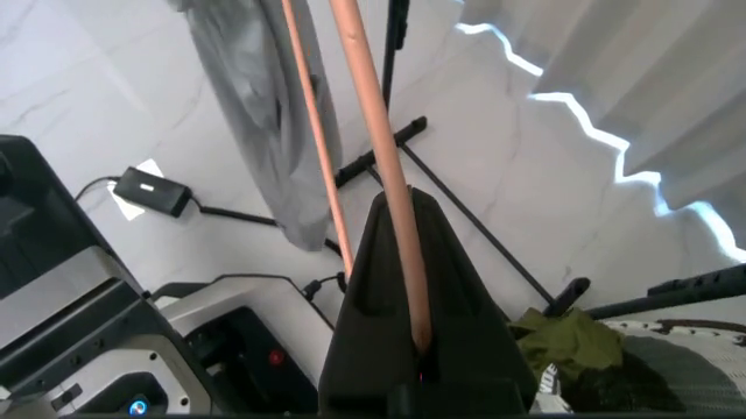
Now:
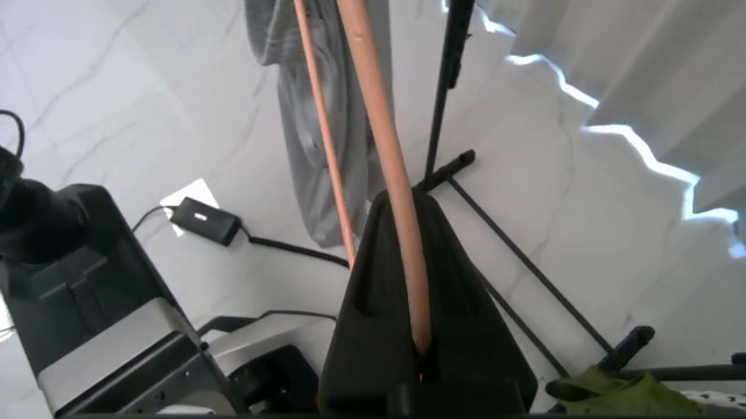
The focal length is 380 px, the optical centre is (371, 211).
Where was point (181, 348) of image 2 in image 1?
[120, 295]
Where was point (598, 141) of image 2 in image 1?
[543, 108]
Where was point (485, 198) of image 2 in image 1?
[437, 164]
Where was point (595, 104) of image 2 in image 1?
[539, 73]
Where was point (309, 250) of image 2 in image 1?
[263, 218]
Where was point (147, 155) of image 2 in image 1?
[84, 124]
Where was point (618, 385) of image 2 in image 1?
[551, 322]
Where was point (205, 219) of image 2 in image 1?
[152, 190]
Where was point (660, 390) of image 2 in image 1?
[586, 322]
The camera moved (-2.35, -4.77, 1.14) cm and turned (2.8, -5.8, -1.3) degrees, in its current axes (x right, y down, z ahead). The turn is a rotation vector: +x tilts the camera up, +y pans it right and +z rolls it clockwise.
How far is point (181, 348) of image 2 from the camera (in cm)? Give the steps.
In image 1: (120, 295)
Lens distortion: small
Corrected for the turn = (120, 295) rotated by (-2.8, 5.8, 1.3) degrees = (168, 304)
Parallax in y = 304 − 348 = -44 px
Pixels from centre = 304 − 211 = 93 px
Depth = (focal length × move down − pixels from centre × move ahead) / parallax = (380 × (-4.77) − 93 × 1.14) / (-44) = (-1812.6 − 106.02) / (-44) = -1918.62 / (-44) = 43.6 cm
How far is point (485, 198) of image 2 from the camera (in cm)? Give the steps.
In image 1: (437, 164)
Lens distortion: small
Corrected for the turn = (437, 164) rotated by (-2.8, 5.8, 1.3) degrees = (478, 184)
Parallax in y = 184 − 198 = -14 px
Pixels from centre = 184 − 211 = -27 px
Depth = (focal length × move down − pixels from centre × move ahead) / parallax = (380 × (-4.77) − (-27) × 1.14) / (-14) = (-1812.6 − (-30.78)) / (-14) = -1781.82 / (-14) = 127.3 cm
